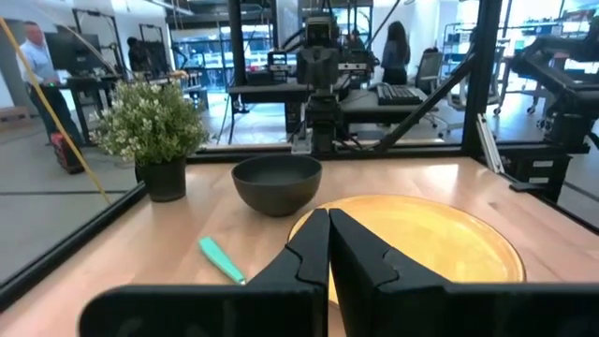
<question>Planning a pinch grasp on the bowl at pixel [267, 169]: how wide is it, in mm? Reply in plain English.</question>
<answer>Probably around 129mm.</answer>
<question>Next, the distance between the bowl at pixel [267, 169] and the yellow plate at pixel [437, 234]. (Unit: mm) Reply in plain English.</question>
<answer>Estimated: 312mm.</answer>
